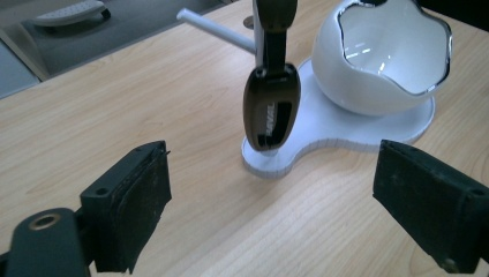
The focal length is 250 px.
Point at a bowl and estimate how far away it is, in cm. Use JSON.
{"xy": [382, 47], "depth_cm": 29.9}
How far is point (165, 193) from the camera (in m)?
0.095
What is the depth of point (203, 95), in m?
0.335
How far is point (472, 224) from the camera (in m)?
0.062
